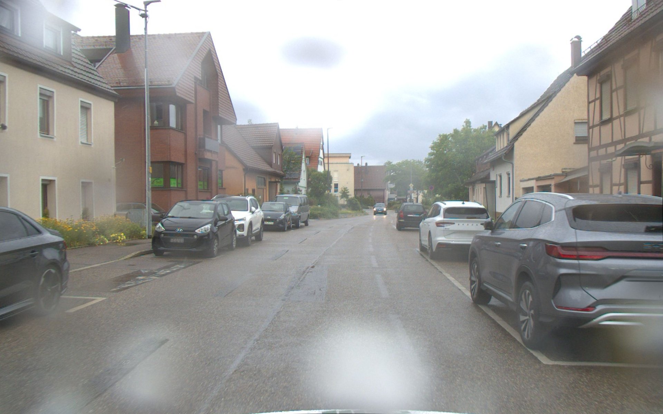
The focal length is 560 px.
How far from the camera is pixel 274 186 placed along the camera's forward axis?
51914 mm

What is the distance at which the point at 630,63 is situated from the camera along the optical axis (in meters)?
15.7

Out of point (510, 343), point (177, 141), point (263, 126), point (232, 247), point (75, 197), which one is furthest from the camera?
point (263, 126)

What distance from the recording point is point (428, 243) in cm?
1682

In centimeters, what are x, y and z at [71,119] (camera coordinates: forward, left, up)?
(1955, 929, 280)

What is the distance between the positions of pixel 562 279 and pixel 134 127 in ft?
88.6

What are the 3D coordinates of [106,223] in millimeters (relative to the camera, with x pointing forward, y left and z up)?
(19613, 8116, -656)

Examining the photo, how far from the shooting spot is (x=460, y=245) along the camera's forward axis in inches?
593

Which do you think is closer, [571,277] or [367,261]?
[571,277]

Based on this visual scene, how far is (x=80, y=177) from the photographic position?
20039 millimetres

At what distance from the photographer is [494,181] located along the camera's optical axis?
124 feet

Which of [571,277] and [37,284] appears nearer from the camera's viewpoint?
[571,277]

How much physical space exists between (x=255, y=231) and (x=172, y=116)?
53.1ft

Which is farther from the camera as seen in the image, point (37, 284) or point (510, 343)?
point (37, 284)

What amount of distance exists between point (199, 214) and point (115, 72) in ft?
61.8

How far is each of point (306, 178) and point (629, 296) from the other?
70.3 m

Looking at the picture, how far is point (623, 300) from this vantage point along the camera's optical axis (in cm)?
527

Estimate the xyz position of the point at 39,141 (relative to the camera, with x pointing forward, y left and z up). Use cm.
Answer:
(1779, 948, 189)

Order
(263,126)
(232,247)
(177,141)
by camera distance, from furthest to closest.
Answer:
(263,126) > (177,141) > (232,247)

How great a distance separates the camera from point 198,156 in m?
32.4

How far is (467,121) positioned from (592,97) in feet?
138

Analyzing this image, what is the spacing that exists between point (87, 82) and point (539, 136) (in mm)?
22457

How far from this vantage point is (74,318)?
7.15 meters
